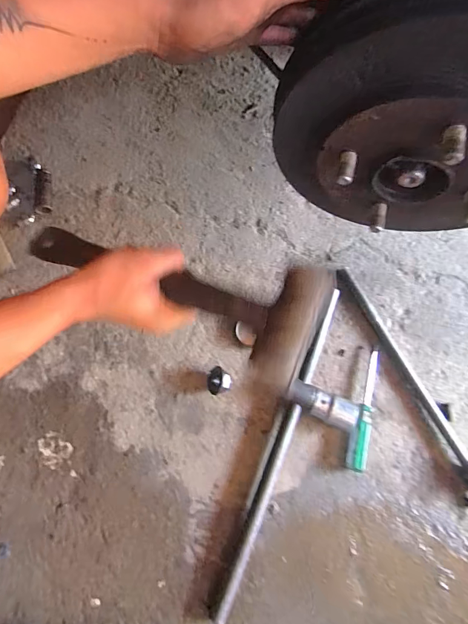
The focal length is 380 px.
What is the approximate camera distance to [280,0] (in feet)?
0.593

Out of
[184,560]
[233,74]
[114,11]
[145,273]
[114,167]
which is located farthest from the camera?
[233,74]

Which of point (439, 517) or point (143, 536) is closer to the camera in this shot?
point (143, 536)

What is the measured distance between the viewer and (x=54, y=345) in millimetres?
576

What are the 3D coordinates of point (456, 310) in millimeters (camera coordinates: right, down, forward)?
(360, -9, 667)

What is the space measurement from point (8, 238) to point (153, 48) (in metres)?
0.493

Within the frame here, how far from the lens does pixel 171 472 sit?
1.826 ft

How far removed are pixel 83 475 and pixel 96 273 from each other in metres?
0.346

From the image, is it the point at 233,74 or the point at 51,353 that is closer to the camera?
the point at 51,353

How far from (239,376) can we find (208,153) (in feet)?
1.346

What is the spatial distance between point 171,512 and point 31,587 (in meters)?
0.186

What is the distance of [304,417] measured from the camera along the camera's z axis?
0.594 metres

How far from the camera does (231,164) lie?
0.692m

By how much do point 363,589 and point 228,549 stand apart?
17.7 cm

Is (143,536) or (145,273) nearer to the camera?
(145,273)

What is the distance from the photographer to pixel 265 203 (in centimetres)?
67.8

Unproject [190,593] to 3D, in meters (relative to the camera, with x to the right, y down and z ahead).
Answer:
(-0.058, 0.341, 0.523)

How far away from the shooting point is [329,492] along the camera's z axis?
580 millimetres

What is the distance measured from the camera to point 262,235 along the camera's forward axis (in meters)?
0.661

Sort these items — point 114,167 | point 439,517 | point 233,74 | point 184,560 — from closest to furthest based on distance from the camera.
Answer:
point 184,560
point 439,517
point 114,167
point 233,74

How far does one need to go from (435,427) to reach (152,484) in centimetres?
41.0

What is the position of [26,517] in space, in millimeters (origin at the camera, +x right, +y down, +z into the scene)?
(-273, 262, 519)

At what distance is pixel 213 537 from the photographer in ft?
1.780
